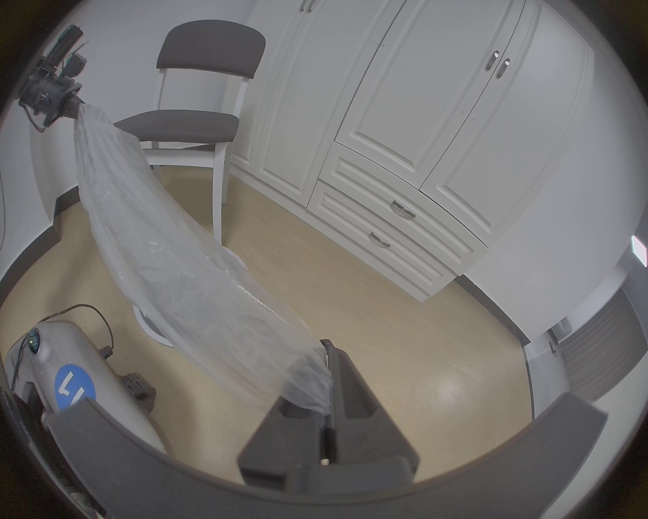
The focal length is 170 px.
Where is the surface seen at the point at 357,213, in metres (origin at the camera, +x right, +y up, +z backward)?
(0.153, 0.213, -0.775)

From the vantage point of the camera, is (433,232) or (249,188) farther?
(249,188)

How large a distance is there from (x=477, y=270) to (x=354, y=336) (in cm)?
120.2

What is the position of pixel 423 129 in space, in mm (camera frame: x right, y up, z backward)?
(352, 464, -482)

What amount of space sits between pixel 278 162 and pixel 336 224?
442 millimetres

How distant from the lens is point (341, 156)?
667 mm

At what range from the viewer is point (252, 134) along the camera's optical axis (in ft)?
2.570

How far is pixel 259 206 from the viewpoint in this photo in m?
0.894

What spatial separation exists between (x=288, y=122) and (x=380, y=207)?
0.582m

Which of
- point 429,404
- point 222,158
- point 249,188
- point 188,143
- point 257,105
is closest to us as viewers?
point 188,143

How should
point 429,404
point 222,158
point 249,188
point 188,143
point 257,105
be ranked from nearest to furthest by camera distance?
1. point 188,143
2. point 222,158
3. point 429,404
4. point 257,105
5. point 249,188

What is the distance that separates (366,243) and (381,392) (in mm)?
632

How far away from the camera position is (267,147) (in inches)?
31.18

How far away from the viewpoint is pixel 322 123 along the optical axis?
62.3 centimetres

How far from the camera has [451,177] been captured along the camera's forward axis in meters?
0.521

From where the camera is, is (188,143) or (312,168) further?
(312,168)

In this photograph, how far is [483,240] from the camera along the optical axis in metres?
0.557

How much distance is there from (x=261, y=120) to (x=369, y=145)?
1.899 ft

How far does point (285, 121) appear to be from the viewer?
679 millimetres

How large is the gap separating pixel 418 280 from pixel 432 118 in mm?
700

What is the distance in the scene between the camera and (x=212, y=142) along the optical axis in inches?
11.85

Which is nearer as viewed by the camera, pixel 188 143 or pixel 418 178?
pixel 188 143

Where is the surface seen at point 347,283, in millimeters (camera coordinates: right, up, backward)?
(104, -102, -764)
